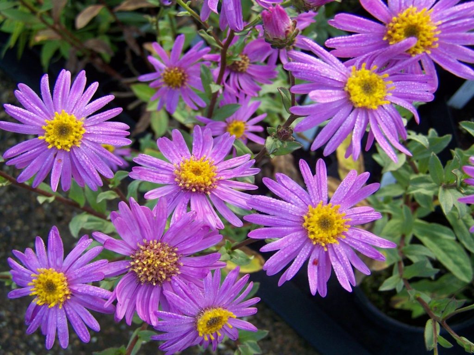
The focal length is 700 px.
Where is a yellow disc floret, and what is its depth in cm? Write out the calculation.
Pixel: (414, 29)
Edges: (388, 23), (437, 35)
Apparent size = √((437 - 388)² + (35 - 23)²) = 50 px
Physical size ≈ 1.3 cm
Depth = focal length · physical size / apparent size = 700 · 1.3 / 50 = 18.2 cm
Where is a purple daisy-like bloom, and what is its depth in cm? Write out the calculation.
Pixel: (317, 227)
Edges: (249, 201), (393, 247)
Apparent size = √((393 - 249)² + (247 - 201)²) = 151 px
Physical size ≈ 4.0 cm
Depth = focal length · physical size / apparent size = 700 · 4.0 / 151 = 18.5 cm
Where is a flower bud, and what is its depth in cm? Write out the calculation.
Pixel: (278, 27)
Edges: (270, 7), (286, 46)
Apparent size = √((286 - 270)² + (46 - 7)²) = 42 px
Physical size ≈ 1.1 cm
Depth = focal length · physical size / apparent size = 700 · 1.1 / 42 = 18.3 cm
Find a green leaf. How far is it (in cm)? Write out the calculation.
Pixel: (446, 251)
Edges: (415, 222), (472, 277)
Apparent size = √((472 - 415)² + (277 - 222)²) = 79 px
Physical size ≈ 2.8 cm
Depth = focal length · physical size / apparent size = 700 · 2.8 / 79 = 24.8 cm
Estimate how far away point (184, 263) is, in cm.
18.7
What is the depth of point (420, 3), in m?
0.188
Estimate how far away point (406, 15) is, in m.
0.186
